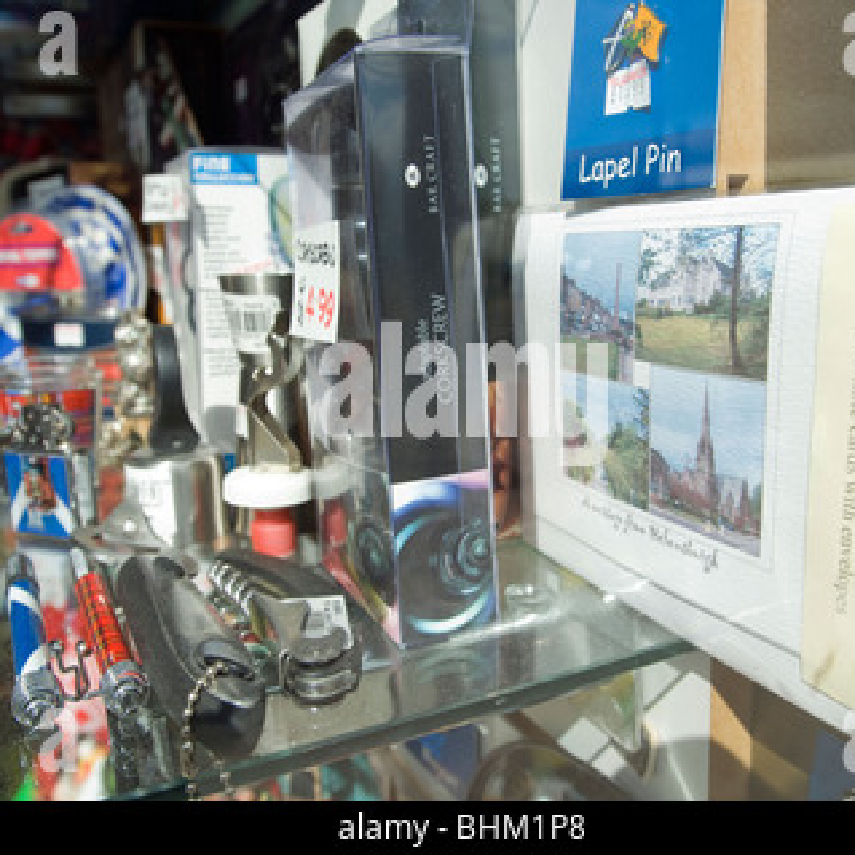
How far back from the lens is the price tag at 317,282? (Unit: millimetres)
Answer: 355 millimetres or so.
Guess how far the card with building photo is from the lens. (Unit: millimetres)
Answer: The card with building photo sits about 305 millimetres away.
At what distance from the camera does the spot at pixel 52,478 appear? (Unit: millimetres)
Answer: About 440 millimetres from the camera.
